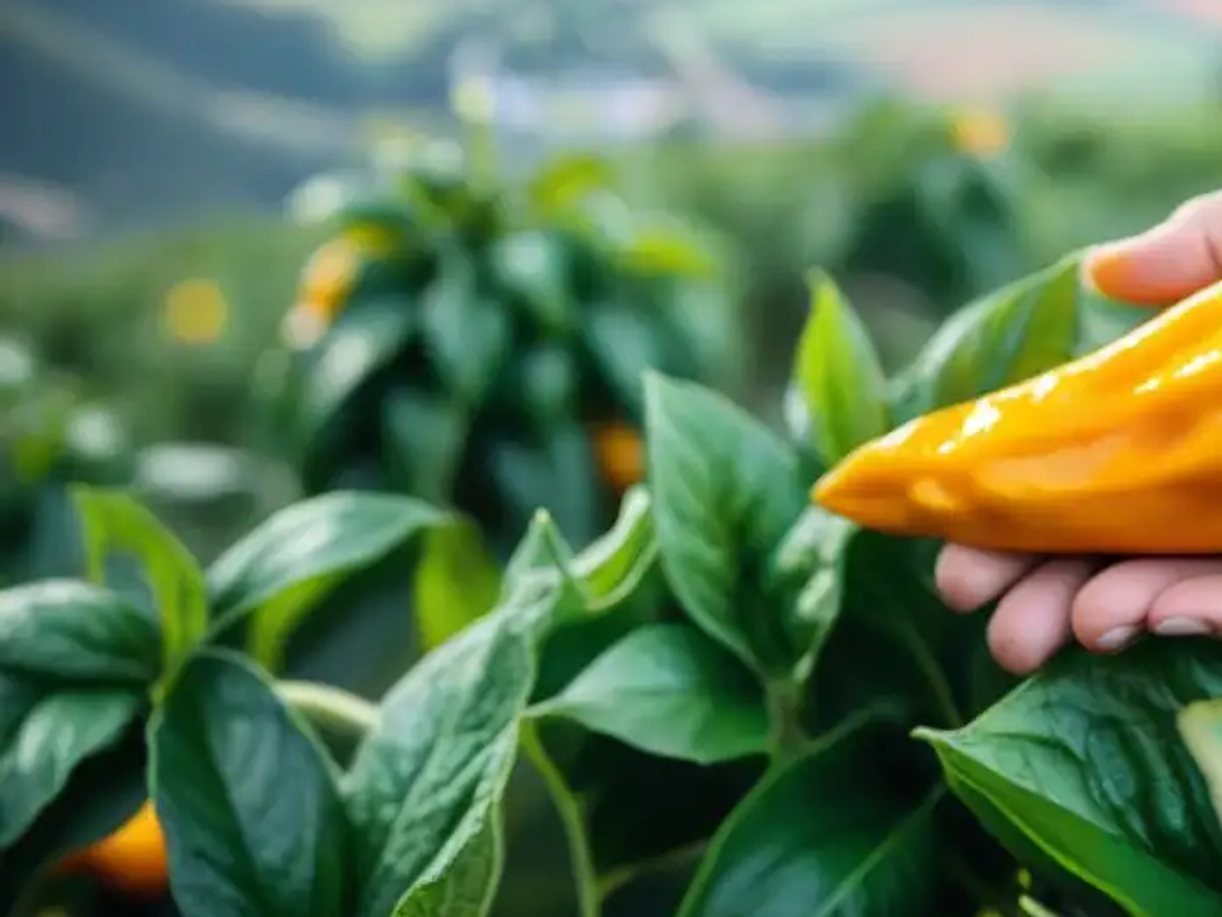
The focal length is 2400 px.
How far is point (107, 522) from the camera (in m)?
0.573
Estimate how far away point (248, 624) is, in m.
0.570
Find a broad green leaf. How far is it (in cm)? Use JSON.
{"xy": [724, 519], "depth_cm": 53.9}
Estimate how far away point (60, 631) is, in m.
0.529
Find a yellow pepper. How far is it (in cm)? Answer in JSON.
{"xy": [1186, 431], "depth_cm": 51.4}
